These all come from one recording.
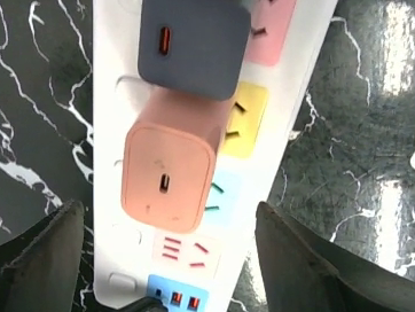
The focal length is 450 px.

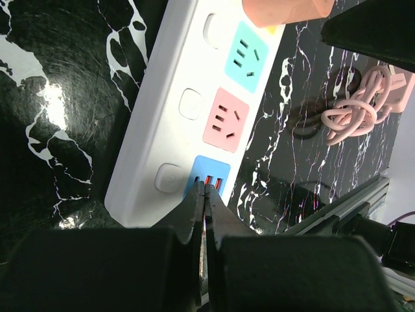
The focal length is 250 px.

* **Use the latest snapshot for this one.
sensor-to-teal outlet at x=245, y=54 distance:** 15.7 centimetres
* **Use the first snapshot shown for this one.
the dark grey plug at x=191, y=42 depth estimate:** 11.5 centimetres
